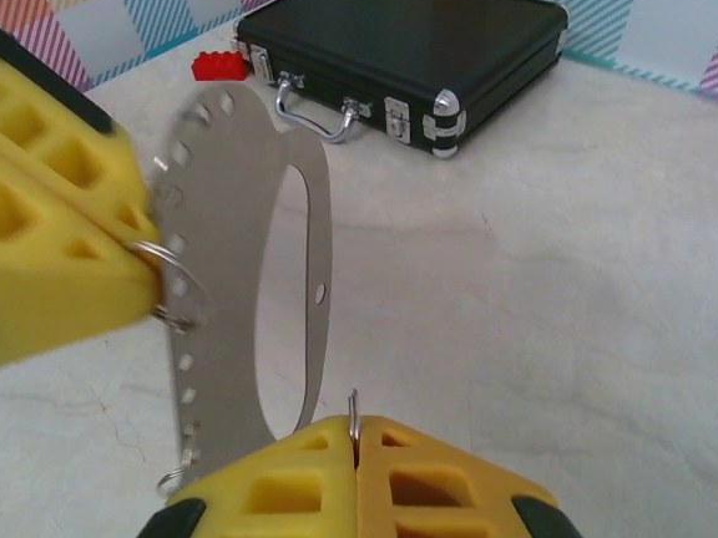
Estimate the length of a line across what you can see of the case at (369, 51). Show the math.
Real span ≈ 31.2 cm
Edges: (239, 23), (527, 85)
Span in pixels = √((527 - 239)² + (85 - 23)²) = 295 px
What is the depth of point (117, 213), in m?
0.10
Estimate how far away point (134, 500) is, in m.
0.28
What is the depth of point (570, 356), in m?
0.31
